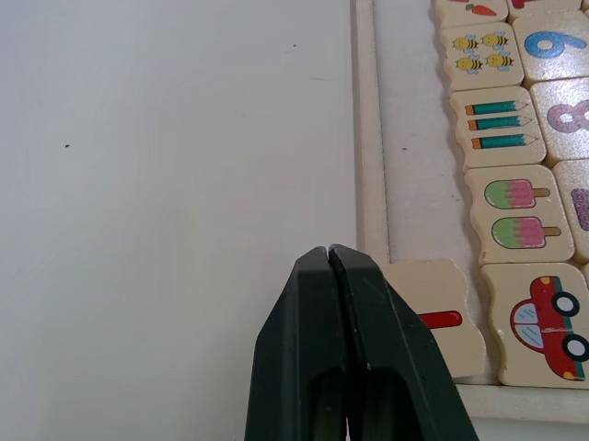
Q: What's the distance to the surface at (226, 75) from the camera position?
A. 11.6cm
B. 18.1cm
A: B. 18.1cm
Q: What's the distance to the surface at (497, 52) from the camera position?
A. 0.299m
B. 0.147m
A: B. 0.147m
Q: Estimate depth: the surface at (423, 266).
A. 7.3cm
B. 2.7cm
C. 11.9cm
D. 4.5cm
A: C. 11.9cm
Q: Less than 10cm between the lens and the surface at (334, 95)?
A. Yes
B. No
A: B. No
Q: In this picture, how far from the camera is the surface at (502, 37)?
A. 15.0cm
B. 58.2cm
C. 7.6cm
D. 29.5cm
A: A. 15.0cm
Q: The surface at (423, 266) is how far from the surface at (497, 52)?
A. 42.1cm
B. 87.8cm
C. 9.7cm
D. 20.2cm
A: C. 9.7cm
